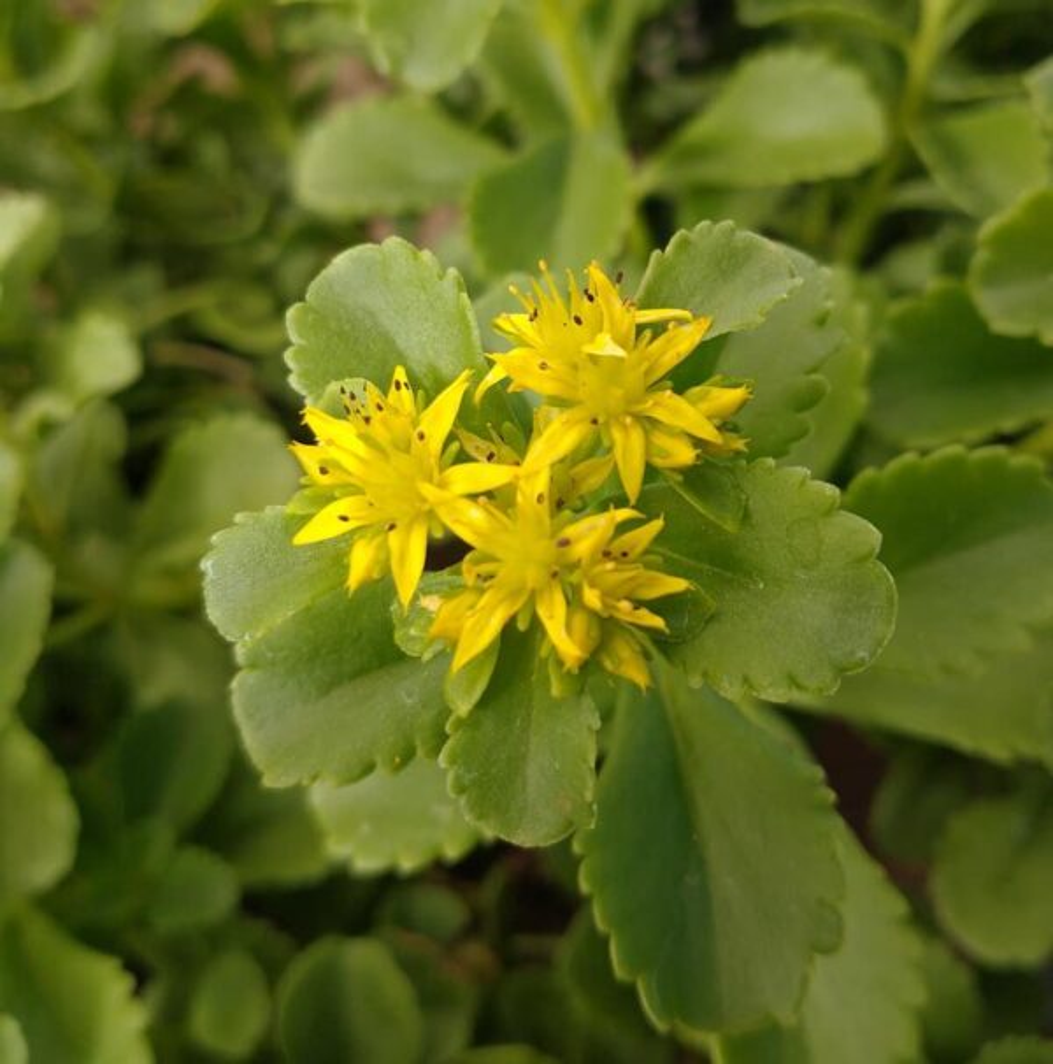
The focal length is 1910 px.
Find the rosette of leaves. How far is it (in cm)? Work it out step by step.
Location: (520, 743)
Opposite edges: (351, 251), (899, 1038)
Size in the image = √((899 − 351)² + (1038 − 251)²) = 959 px
Physical size ≈ 7.3 cm
Depth = focal length × physical size / size in the image = 1910 × 7.3 / 959 = 14.5 cm
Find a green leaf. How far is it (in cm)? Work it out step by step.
Location: (709, 861)
Opposite edges: (671, 668), (741, 1026)
Size in the image = √((741 − 671)² + (1026 − 668)²) = 365 px
Physical size ≈ 2.9 cm
Depth = focal length × physical size / size in the image = 1910 × 2.9 / 365 = 15.2 cm
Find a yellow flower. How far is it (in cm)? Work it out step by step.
Location: (615, 378)
Opposite edges: (502, 315), (741, 448)
Size in the image = √((741 − 502)² + (448 − 315)²) = 274 px
Physical size ≈ 1.9 cm
Depth = focal length × physical size / size in the image = 1910 × 1.9 / 274 = 13.2 cm
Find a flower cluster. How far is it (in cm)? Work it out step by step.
Location: (529, 481)
Opposite edges: (350, 580), (743, 387)
Size in the image = √((743 − 350)² + (580 − 387)²) = 438 px
Physical size ≈ 3.1 cm
Depth = focal length × physical size / size in the image = 1910 × 3.1 / 438 = 13.5 cm
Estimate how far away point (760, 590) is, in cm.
14.0
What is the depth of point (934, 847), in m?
0.201
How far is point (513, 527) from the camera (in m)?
0.133
